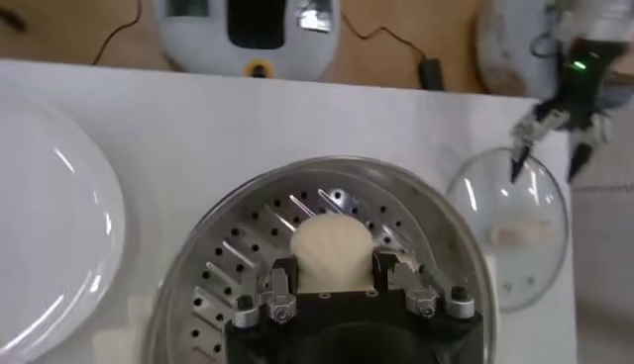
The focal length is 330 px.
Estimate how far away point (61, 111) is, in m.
0.381
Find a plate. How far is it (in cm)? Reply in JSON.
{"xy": [49, 247], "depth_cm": 37.8}
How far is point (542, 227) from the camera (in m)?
0.571
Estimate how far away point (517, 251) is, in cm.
56.7
